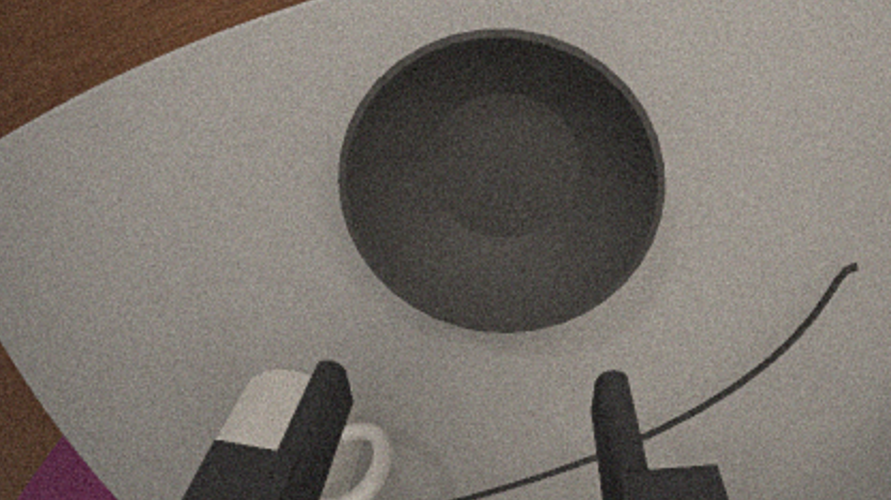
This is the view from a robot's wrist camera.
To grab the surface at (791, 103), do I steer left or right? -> right
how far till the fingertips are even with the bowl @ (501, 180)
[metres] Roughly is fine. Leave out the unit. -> 0.13
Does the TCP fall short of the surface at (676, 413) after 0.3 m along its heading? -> no
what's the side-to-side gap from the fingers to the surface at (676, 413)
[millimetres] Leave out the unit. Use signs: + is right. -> +104
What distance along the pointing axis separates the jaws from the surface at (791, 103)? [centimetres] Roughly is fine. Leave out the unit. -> 13
